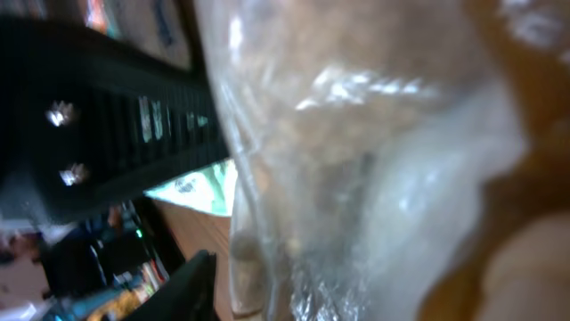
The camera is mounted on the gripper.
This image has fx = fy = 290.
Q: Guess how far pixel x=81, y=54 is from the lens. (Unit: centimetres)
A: 9 centimetres
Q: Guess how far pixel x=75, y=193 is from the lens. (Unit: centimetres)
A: 10 centimetres
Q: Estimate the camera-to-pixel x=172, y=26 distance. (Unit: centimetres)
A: 14 centimetres
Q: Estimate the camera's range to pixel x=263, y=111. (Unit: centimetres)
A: 10 centimetres
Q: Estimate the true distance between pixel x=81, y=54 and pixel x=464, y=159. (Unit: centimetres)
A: 11 centimetres
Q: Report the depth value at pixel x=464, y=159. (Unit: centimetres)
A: 6 centimetres
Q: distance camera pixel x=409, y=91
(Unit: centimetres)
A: 7 centimetres
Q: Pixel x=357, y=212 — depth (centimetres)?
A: 8 centimetres
